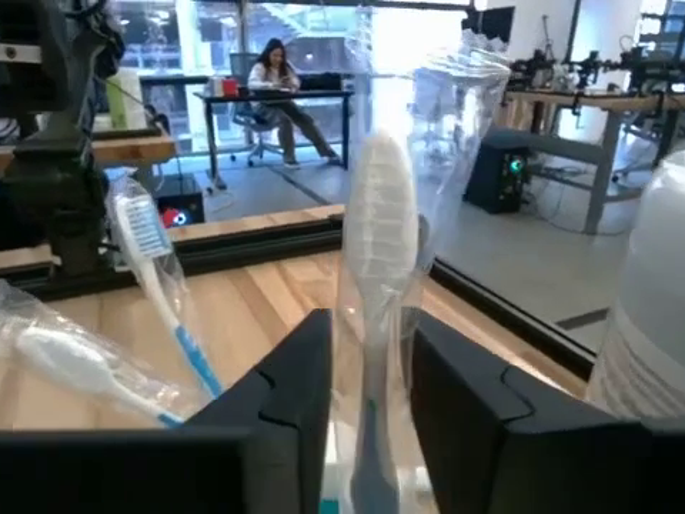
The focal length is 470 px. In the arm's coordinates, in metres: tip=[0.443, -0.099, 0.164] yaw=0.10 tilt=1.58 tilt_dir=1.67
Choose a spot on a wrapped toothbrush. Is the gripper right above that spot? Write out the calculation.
Wrapped toothbrush: pixel (378, 250)
Going straight down, the gripper lands at: (374, 331)
Gap right in the picture ≈ 0.001 m
Gap up in the picture ≈ -0.004 m
Picture right, in the arm's axes = (cos(yaw), sin(yaw)) = (cos(0.10), sin(0.10)) = (0.995, 0.100)
Picture up, in the arm's axes = (-sin(yaw), cos(yaw)) = (-0.100, 0.995)
Move = gap right · picture right + gap up · picture up = 0.001 · (0.995, 0.100) + (-0.004) · (-0.100, 0.995) = (0.001, -0.004) m
New position = tip + move = (0.443, -0.099) + (0.001, -0.004) = (0.444, -0.103) m
Distance to move = √(0.001² + (-0.004)²) = 0.004 m
Lined up (within 0.02 m)? 0.004 < 0.02, so yes
